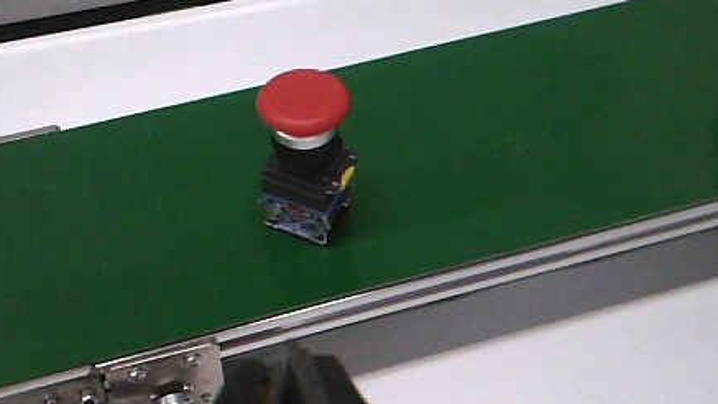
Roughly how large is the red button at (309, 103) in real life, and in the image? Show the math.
Physical size ≈ 3.7 cm
Opposite edges: (257, 103), (350, 103)
Apparent size = 350 − 257 = 93 px
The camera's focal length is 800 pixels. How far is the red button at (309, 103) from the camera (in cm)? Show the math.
Distance from the camera = focal length × physical size / apparent size = 800 × 3.7 / 93 = 31.8 cm
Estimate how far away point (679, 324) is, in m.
0.415
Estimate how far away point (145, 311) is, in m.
0.354
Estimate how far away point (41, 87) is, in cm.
56.0
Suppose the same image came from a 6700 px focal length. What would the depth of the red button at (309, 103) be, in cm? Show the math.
Distance from the camera = focal length × physical size / apparent size = 6700 × 3.7 / 93 = 266.6 cm
